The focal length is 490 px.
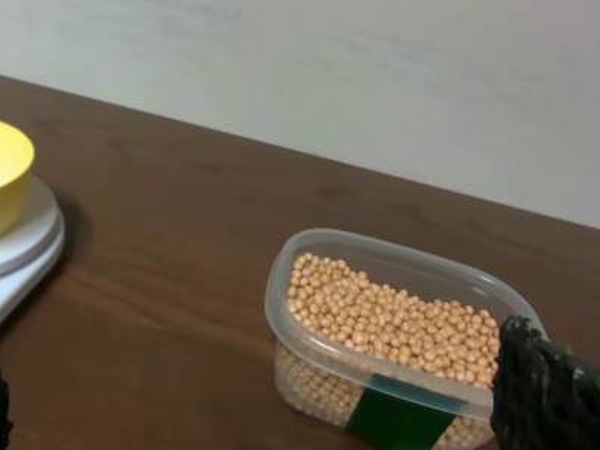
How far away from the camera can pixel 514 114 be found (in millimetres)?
581

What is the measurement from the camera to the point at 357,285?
31.5 centimetres

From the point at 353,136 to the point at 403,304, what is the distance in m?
0.331

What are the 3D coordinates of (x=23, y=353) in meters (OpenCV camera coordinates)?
(-0.164, 0.076, 0.275)

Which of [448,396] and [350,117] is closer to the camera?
[448,396]

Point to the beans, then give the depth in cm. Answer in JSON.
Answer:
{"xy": [394, 320], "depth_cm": 30.5}

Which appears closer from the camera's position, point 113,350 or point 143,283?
point 113,350

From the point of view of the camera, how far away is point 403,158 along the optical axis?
2.031 ft

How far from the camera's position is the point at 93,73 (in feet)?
1.952

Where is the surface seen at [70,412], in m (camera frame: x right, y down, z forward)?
(-0.123, 0.101, 0.254)

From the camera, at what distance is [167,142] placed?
0.548 m

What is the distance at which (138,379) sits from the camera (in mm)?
284

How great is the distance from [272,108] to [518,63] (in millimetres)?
272

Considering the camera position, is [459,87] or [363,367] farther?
[459,87]

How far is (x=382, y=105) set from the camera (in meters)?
0.587

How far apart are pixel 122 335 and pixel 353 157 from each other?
0.395m

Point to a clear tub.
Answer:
(321, 380)

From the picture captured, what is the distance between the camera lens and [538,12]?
52.6 cm

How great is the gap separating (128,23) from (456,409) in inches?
20.93
